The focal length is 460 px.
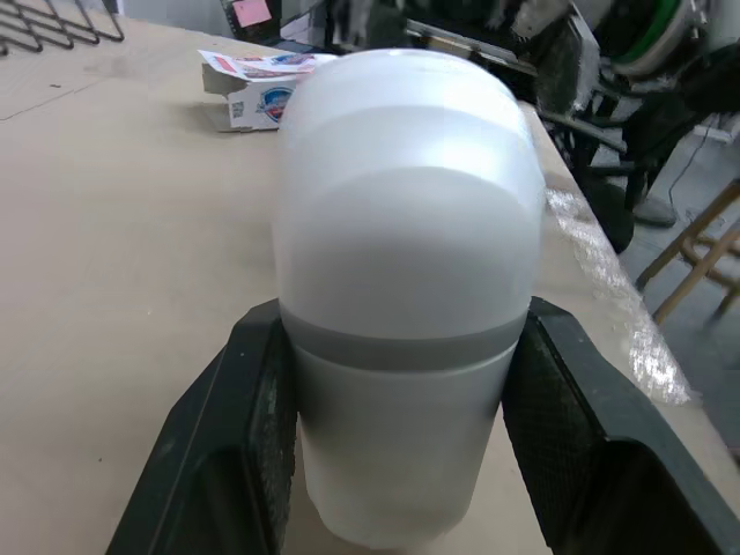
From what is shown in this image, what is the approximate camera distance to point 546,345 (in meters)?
0.071

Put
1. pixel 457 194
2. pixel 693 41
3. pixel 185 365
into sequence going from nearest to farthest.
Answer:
1. pixel 457 194
2. pixel 185 365
3. pixel 693 41

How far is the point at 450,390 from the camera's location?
0.234ft

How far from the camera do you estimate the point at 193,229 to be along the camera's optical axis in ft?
0.705

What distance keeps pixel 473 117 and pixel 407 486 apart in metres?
0.066

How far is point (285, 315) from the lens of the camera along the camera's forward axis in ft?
0.244

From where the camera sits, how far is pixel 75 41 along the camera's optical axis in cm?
42.5

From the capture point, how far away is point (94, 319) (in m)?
0.161

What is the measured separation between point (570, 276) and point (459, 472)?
0.610ft

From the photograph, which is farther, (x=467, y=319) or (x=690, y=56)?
(x=690, y=56)

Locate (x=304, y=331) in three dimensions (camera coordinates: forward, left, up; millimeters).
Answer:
(71, 10, -9)

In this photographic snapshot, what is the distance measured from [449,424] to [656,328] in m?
0.193

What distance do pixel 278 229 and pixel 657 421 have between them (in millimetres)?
60

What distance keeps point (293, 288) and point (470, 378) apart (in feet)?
0.102

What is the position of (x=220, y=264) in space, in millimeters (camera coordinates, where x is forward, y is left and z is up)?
(198, 66, 6)

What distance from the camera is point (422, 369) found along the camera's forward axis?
68 mm

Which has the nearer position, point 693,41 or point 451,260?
point 451,260

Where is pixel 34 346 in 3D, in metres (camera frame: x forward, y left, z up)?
(0.148, 0.112, -0.023)

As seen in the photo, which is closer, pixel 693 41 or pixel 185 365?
pixel 185 365

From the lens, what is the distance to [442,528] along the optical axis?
0.313 ft

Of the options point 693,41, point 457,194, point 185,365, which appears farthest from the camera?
point 693,41

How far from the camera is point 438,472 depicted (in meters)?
0.084
